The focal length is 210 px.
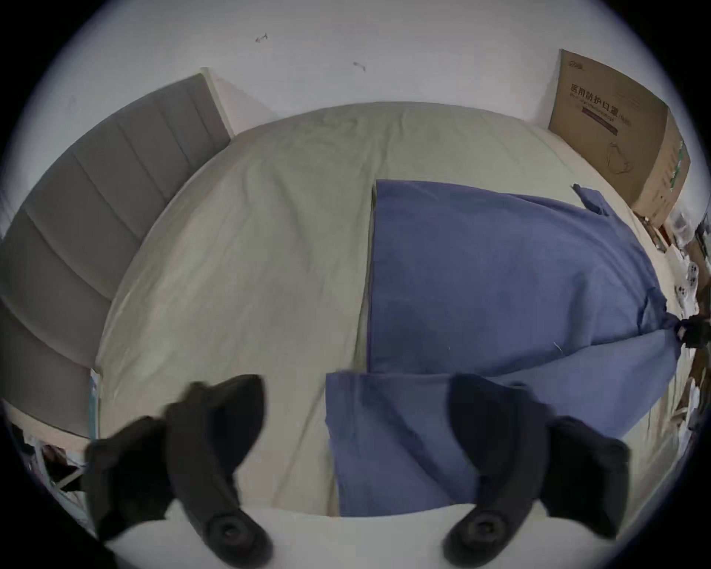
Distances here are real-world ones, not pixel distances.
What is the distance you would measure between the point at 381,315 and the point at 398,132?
1.412 ft

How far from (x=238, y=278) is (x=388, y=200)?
0.200 metres

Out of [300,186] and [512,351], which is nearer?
[512,351]

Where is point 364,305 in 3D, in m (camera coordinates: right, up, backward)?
(0.007, -0.017, -0.179)

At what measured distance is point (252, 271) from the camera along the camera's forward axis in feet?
0.707

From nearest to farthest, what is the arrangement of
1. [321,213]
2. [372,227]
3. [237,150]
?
[372,227]
[321,213]
[237,150]

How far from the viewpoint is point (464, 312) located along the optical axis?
16.3 cm

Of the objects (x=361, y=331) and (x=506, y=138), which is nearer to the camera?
(x=361, y=331)

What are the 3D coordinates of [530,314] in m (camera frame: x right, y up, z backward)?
(0.164, -0.027, -0.152)

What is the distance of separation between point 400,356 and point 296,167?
1.163 feet

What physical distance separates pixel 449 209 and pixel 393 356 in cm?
18.4

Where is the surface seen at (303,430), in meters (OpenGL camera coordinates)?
(-0.039, -0.108, -0.130)

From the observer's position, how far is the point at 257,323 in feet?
0.595

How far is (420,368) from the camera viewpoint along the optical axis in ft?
0.476

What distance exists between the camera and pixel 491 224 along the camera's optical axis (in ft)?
0.695

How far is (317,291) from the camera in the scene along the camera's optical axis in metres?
0.192

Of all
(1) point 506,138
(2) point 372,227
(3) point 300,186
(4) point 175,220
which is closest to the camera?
(2) point 372,227

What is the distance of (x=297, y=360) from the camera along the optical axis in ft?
0.524

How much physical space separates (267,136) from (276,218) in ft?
1.555

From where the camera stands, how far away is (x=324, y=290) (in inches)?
7.51

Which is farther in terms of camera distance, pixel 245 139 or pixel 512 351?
pixel 245 139

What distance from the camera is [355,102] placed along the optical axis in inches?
24.44

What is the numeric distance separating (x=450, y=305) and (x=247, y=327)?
0.607 feet
